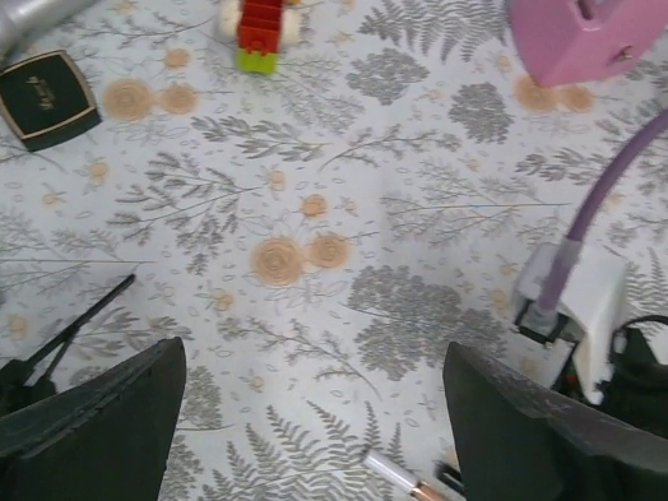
1.5 inches of clearance, enough for the black compact at pixel (41, 91)? Yes or no?
No.

What's the distance from my viewpoint to the black compact at pixel (41, 91)? (in inches)
Approximately 16.3 inches.

